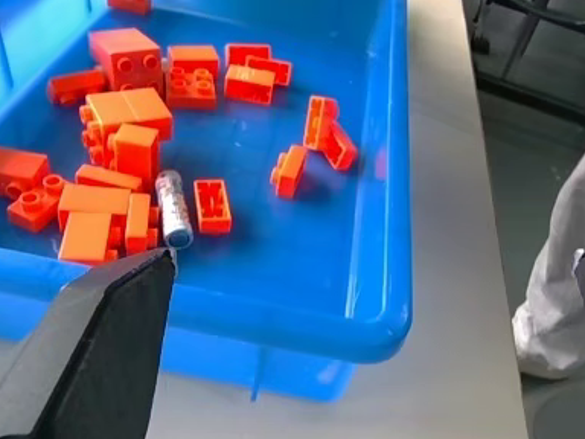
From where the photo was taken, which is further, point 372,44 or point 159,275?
point 372,44

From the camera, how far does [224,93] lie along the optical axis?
1.287 ft

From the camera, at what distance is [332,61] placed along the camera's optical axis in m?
0.46

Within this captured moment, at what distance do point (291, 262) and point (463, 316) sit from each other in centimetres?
8.6

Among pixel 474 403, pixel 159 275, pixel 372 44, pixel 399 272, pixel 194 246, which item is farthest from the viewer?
pixel 372 44

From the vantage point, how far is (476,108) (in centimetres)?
44.7

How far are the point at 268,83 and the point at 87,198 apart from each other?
0.16 m

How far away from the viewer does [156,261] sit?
99mm

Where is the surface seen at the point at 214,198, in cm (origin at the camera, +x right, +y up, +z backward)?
(-3.8, 1.0, -29.7)

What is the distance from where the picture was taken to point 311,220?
313mm

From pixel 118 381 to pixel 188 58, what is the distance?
1.117ft

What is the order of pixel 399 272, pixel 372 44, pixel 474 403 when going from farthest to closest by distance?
pixel 372 44 → pixel 474 403 → pixel 399 272

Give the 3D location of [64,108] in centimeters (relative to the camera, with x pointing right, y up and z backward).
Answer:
(-13.0, 6.3, -35.4)

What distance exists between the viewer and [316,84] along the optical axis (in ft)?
1.39

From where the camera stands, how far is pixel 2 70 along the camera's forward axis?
33.8 cm

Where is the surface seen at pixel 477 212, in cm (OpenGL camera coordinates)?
(10.8, 0.4, -34.5)

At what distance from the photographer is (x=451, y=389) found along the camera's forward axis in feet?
0.83

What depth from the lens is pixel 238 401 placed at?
0.23 m

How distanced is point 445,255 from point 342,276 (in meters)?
0.06

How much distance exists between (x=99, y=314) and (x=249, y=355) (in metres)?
0.15

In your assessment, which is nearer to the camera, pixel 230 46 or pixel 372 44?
pixel 230 46

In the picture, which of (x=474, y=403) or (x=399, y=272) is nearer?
(x=399, y=272)

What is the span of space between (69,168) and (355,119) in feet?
0.59
